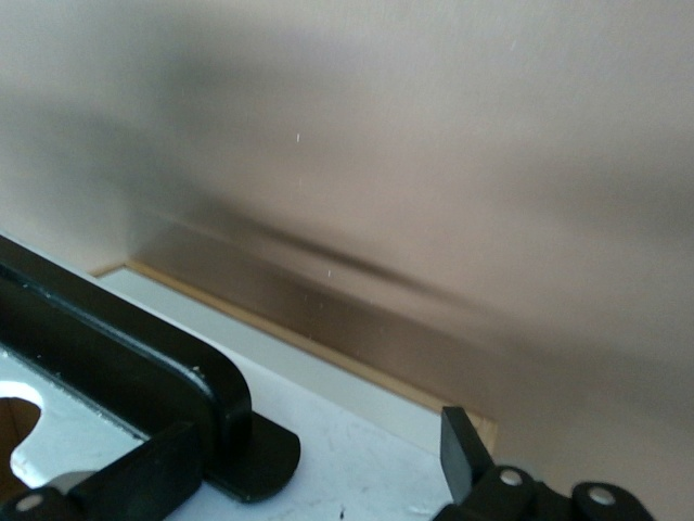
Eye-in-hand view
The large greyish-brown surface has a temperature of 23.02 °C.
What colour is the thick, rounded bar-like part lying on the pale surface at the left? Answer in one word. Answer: Black
What's the camera's distance to the spot at (217, 321), in m? Reply in plain English. Answer: The camera's distance to the spot at (217, 321) comes out to 0.320m.
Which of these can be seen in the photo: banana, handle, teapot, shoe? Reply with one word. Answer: Handle
Is the panel at (369, 429) nearer to the point the photo was taken from than the spot at (383, 358)? Answer: yes
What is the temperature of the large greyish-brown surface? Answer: The large greyish-brown surface is at 23.02 °C.
Which of these is closer to the viewer: the spot at (429, 233) or the spot at (338, 433)? Reply in plain English. Answer: For the spot at (429, 233) versus the spot at (338, 433), closer to the camera is the spot at (338, 433).
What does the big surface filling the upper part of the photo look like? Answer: It is a smooth, greyish-brown surface with blurry shadows across it.
Estimate the distance from the camera to the spot at (465, 268). Use m. Reply in plain English. Answer: The spot at (465, 268) lies at roughly 0.240m from the camera.
